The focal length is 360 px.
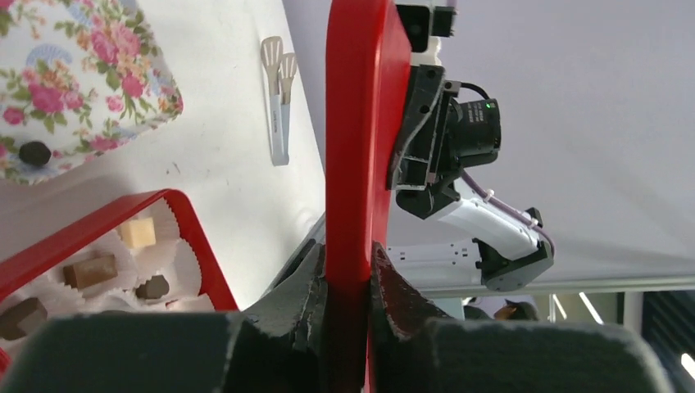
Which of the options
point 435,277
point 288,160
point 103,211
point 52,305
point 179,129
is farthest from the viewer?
point 288,160

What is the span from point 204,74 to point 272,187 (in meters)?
0.22

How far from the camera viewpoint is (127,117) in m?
0.36

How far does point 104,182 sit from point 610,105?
3.081ft

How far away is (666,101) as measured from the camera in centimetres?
75.4

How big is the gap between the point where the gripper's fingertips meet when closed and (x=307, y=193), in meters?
0.65

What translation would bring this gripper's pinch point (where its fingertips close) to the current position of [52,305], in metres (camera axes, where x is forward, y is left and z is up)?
(0.111, 0.220, -0.060)

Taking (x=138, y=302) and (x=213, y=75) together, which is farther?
(x=213, y=75)

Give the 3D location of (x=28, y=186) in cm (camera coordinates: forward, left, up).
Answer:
(26.8, 24.7, 1.1)

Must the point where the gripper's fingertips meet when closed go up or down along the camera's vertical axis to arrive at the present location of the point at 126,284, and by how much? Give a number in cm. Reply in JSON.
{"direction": "down", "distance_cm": 5.7}

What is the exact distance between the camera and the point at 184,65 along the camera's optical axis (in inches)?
17.79

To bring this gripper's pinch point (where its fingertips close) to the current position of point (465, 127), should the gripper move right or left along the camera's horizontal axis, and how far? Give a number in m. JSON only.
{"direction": "right", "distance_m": 0.117}

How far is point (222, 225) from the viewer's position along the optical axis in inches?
19.29

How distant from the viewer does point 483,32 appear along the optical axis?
77.3 cm

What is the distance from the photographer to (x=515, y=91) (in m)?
0.80

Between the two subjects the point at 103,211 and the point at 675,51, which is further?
the point at 675,51

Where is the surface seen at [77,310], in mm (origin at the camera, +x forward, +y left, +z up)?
(271, 212, -85)

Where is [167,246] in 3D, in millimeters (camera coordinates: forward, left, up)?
(357, 186, -46)

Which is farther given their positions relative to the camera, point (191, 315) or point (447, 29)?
point (447, 29)

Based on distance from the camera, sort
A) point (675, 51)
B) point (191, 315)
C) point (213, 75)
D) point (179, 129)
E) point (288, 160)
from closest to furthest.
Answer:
point (191, 315), point (179, 129), point (213, 75), point (288, 160), point (675, 51)

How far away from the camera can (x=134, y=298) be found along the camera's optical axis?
0.33 metres

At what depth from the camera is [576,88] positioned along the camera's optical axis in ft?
2.55

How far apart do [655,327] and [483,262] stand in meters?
4.16

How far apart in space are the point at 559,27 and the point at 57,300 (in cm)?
92.3

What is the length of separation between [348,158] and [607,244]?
103.8 centimetres

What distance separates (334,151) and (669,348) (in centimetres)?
461.8

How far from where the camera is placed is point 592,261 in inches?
35.97
